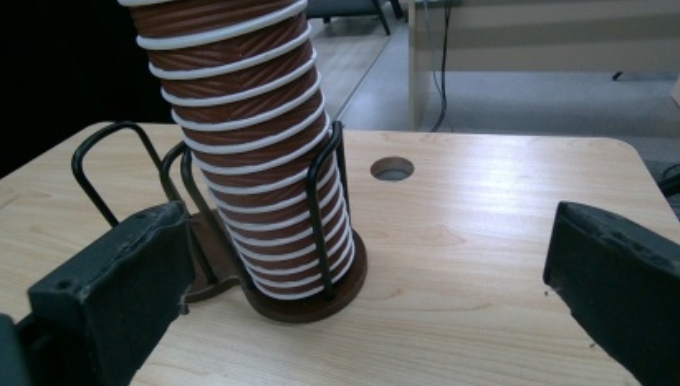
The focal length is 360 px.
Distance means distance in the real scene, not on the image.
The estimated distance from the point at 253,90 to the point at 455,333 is 20.4 cm.
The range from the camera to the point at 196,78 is 16.5 cm.
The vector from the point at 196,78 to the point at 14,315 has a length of 31.0 cm.
